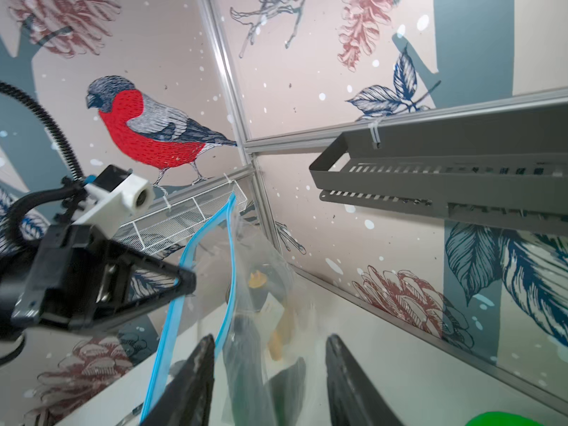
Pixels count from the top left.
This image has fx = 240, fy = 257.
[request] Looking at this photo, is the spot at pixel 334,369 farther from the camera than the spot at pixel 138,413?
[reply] no
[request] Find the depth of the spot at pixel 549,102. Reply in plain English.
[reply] The image puts the spot at pixel 549,102 at a depth of 0.272 m.
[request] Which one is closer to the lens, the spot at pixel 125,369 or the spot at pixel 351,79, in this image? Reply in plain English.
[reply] For the spot at pixel 125,369 versus the spot at pixel 351,79, closer to the camera is the spot at pixel 351,79.
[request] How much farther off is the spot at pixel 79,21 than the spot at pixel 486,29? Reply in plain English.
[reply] Behind the spot at pixel 486,29, at a greater camera distance, sits the spot at pixel 79,21, by 0.178 m.
